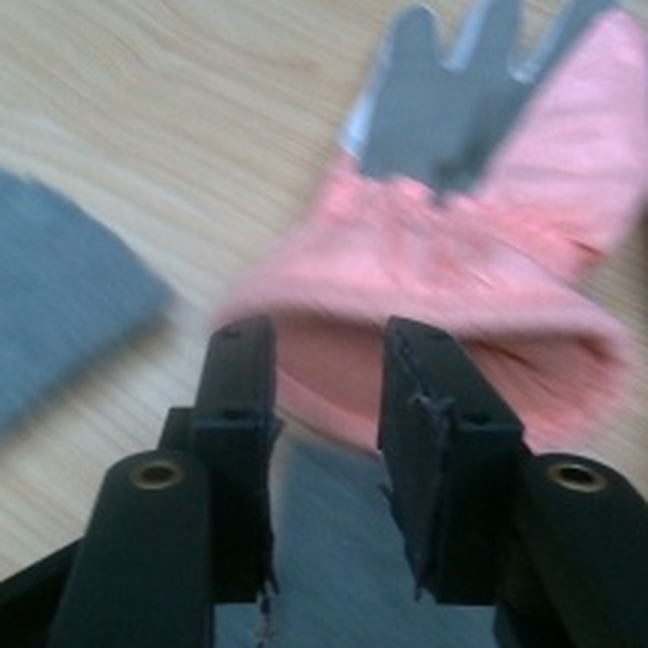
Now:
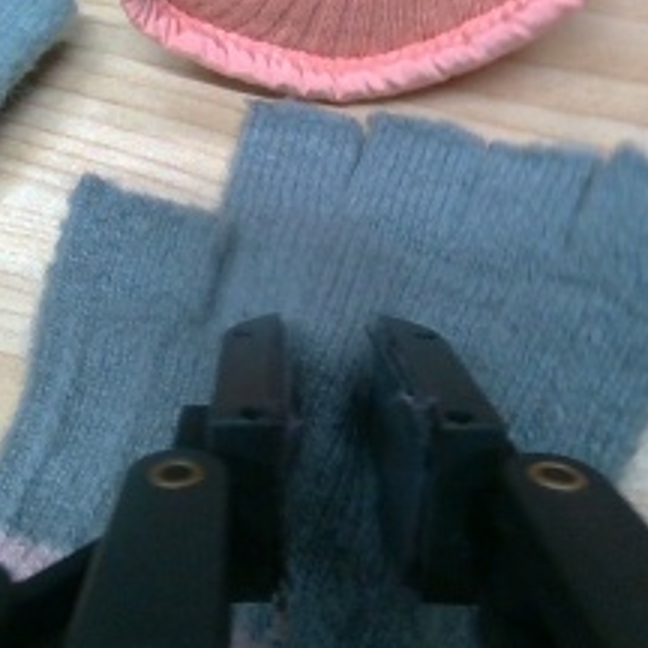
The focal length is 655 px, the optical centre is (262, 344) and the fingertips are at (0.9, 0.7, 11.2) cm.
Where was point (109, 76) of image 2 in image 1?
[183, 357]
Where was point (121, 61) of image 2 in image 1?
[192, 344]
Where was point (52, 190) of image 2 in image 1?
[111, 444]
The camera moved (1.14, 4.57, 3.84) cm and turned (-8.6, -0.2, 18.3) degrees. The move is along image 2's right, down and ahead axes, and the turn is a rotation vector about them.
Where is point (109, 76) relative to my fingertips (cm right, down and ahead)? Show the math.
In image 1: (183, 357)
Lens distortion: small
Corrected for the turn = (183, 357) rotated by (8.6, 0.2, -18.3) degrees = (177, 284)
Shift in y = 284 − 76 = 208 px
Pixels from centre = 284 − 344 = -60 px
Depth = (focal length × move down − pixels from centre × move ahead) ÷ shift = (655 × 4.57 − (-60) × 3.84) ÷ 208 = (2993.35 − (-230.4)) ÷ 208 = 3223.75 ÷ 208 = 15.5 cm
Right of the camera = (x − centre x) × depth ÷ focal length = (109 − 262) × 15.5 ÷ 655 = -3.6 cm
Down from the camera = (y − centre y) × depth ÷ focal length = (76 − 344) × 15.5 ÷ 655 = -6.3 cm
From the fingertips = (right, down, depth) − fingertips = (-3.6, -6.3, 15.5) − (0.9, 0.7, 11.2) = (-4.5, -7.0, 4.3) cm
Would the fingertips close on that exact spot? no
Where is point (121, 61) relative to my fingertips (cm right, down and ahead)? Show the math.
In image 1: (192, 344)
Lens distortion: small
Corrected for the turn = (192, 344) rotated by (8.6, 0.2, -18.3) degrees = (182, 269)
Shift in y = 269 − 61 = 208 px
Pixels from centre = 269 − 344 = -75 px
Depth = (focal length × move down − pixels from centre × move ahead) ÷ shift = (655 × 4.57 − (-75) × 3.84) ÷ 208 = (2993.35 − (-288)) ÷ 208 = 3281.35 ÷ 208 = 15.8 cm
Right of the camera = (x − centre x) × depth ÷ focal length = (121 − 262) × 15.8 ÷ 655 = -3.4 cm
Down from the camera = (y − centre y) × depth ÷ focal length = (61 − 344) × 15.8 ÷ 655 = -6.8 cm
From the fingertips = (right, down, depth) − fingertips = (-3.4, -6.8, 15.8) − (0.9, 0.7, 11.2) = (-4.3, -7.5, 4.6) cm
Would the fingertips close on that exact spot? no
